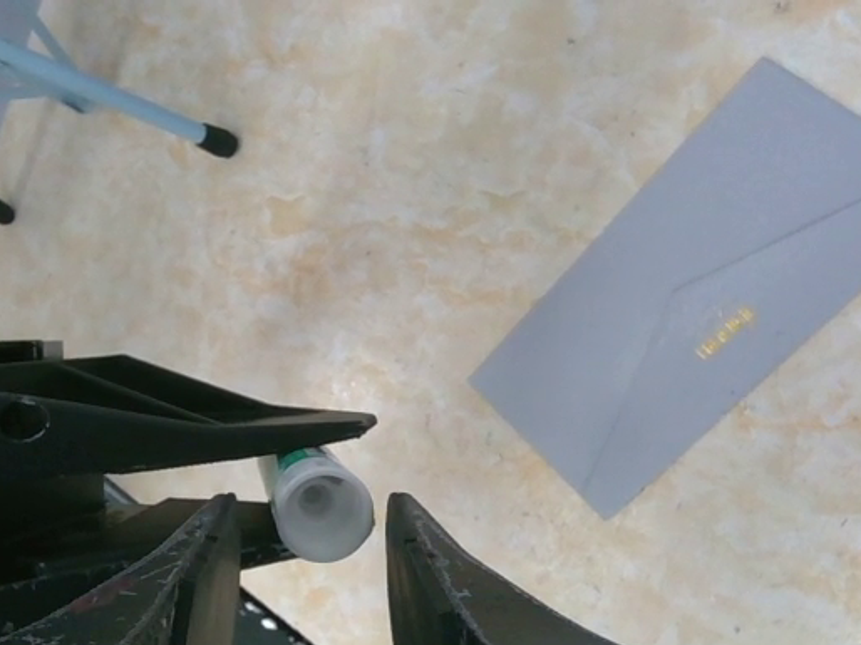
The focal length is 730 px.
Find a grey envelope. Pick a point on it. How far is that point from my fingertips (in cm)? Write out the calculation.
Where the fingertips would meet: pixel (312, 507), depth ≈ 14.9 cm
Grey envelope: pixel (793, 200), depth ≈ 34.9 cm
Forward = object depth - fingertip depth = 34.9 - 14.9 = 20.0 cm
Right of the fingertips ≈ 22.9 cm
Down from the fingertips ≈ -12.1 cm
Straight-line distance = √(forward² + right² + down²) = √(20.0² + 22.9² + (-12.1)²) = 32.7 cm
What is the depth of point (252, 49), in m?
0.507
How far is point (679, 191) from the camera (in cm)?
37.4
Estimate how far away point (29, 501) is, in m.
0.176
